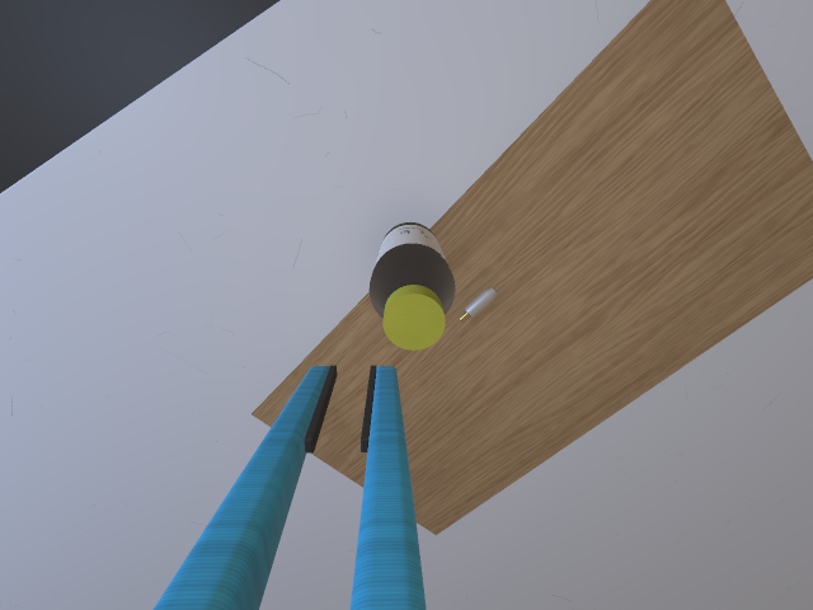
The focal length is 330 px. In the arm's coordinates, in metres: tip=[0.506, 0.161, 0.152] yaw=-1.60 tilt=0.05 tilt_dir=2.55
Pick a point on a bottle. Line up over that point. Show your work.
Bottle: at (412, 303)
Where the gripper would land: (373, 291)
Offset right in the image ≈ 0.021 m
Offset up in the image ≈ 0.010 m (measured in the arm's xy plane; from this camera angle, the point appears below the landing spot)
Image right, in the arm's axes = (cos(yaw), sin(yaw)) = (cos(-1.60), sin(-1.60)) = (-0.029, -1.000)
Image up, in the arm's axes = (-sin(yaw), cos(yaw)) = (1.000, -0.029)
Move = offset right · image right + offset up · image up = 0.021 · (-0.029, -1.000) + 0.010 · (1.000, -0.029) = (0.009, -0.021) m
Goal = tip + move = (0.506, 0.161) + (0.009, -0.021) = (0.515, 0.140) m
Distance to move = √(0.009² + (-0.021)²) = 0.023 m
Lined up to begin with (within 0.02 m)? 0.023 ≥ 0.02, so no
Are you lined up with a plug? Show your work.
Plug: at (479, 304)
Where the gripper would land: (373, 291)
Offset right in the image ≈ 0.087 m
Offset up in the image ≈ -0.045 m
Image right, in the arm's axes = (cos(yaw), sin(yaw)) = (cos(-1.60), sin(-1.60)) = (-0.029, -1.000)
Image up, in the arm's axes = (-sin(yaw), cos(yaw)) = (1.000, -0.029)
Move = offset right · image right + offset up · image up = 0.087 · (-0.029, -1.000) + (-0.045) · (1.000, -0.029) = (-0.048, -0.086) m
Goal = tip + move = (0.506, 0.161) + (-0.048, -0.086) = (0.458, 0.075) m
Distance to move = √((-0.048)² + (-0.086)²) = 0.098 m
Lined up (within 0.02 m)? 0.098 ≥ 0.02, so no
